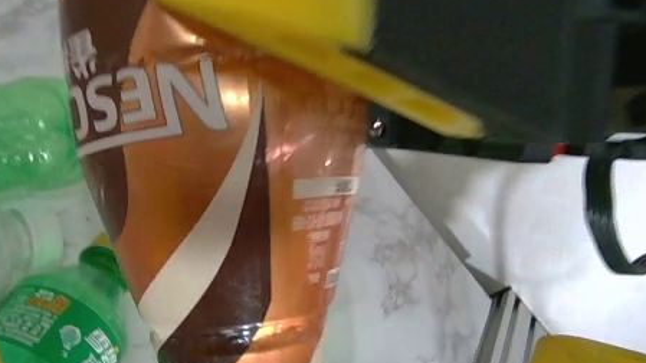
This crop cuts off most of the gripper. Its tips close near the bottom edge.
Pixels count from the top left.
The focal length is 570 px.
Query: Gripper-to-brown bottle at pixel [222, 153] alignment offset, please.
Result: Move 0.3 inches to the left and 1.2 inches up.
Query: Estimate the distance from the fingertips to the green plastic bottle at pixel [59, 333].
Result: Close to 6.3 inches.
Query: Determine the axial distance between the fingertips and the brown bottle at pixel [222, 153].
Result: Estimated 0.6 inches.
